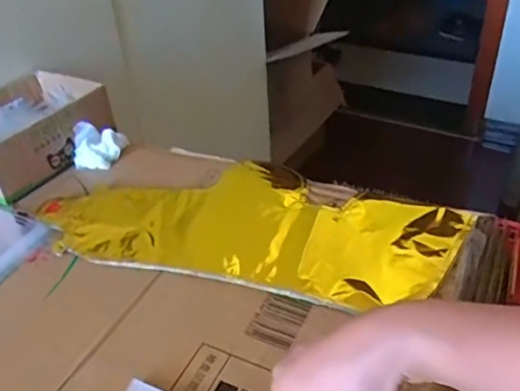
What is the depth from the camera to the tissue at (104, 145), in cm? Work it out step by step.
Edges: (74, 143), (129, 143)
Real span parallel to the image plane ≈ 6.5 cm
Apparent span = 129 − 74 = 55 px
Focal length ≈ 550 px
Distance from the camera = focal length × real span ÷ apparent span = 550 × 6.5 ÷ 55 = 65.0 cm
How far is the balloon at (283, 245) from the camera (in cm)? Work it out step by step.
Edges: (46, 201), (445, 275)
Real span parallel to the image plane ≈ 40.8 cm
Apparent span = √((445 − 46)² + (275 − 201)²) = 406 px
Distance from the camera = focal length × real span ÷ apparent span = 550 × 40.8 ÷ 406 = 55.3 cm
